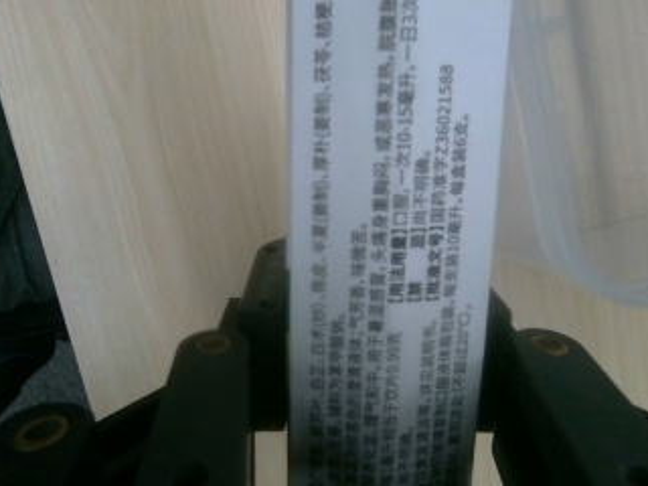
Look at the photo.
Input: i need the depth for the box @ (397, 233)
Answer in mm. Roughly is fine.
Output: Roughly 66mm
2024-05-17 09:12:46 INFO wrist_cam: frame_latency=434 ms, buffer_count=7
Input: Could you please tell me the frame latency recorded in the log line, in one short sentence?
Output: The recorded frame latency is 434 ms.
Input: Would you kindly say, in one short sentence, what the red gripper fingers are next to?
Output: The gripper fingers are actually black, and they are next to a white package with printed text.
Input: Range to the bin @ (632, 152), in mm? Roughly is fine.
Output: Roughly 258mm
Input: Could you tell me how far apart the bin @ (632, 152) and the box @ (397, 233) really are, in mm? Roughly is fine.
Output: Roughly 260mm
Input: What's the camera depth reading for the spot at (610, 361), in mm? Roughly is fine.
Output: Roughly 276mm
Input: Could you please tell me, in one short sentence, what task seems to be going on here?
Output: A gripper appears to be holding or picking up a printed package above a table.
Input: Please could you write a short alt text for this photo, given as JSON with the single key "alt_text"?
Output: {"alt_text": "A white package printed with Chinese text between black gripper fingers, above a light wood-grain surface."}
